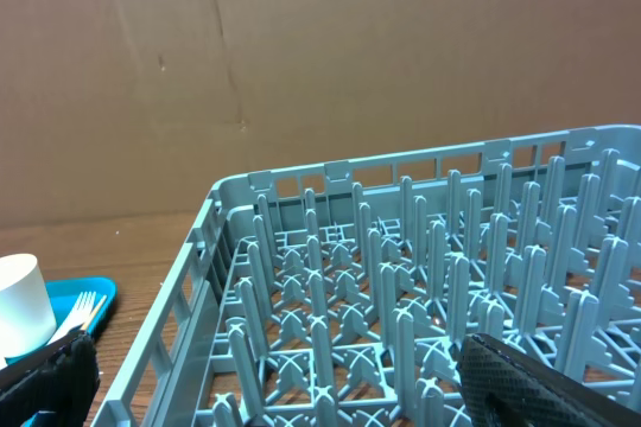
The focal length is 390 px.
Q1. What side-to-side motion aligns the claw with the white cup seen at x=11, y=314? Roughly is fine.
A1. left: 25 cm

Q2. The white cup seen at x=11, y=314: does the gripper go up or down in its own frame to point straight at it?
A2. down

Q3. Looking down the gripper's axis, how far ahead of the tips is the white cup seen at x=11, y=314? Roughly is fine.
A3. 21 cm

